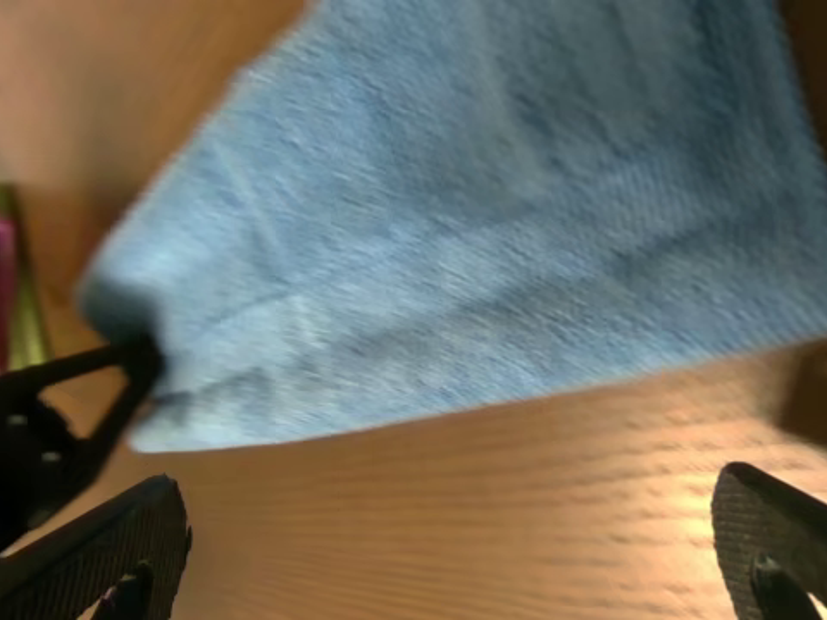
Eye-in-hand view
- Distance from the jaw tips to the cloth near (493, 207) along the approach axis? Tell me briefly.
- 5.5 centimetres ahead.
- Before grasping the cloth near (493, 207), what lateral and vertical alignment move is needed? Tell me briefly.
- Go 1.3 centimetres right and 3.9 centimetres up.
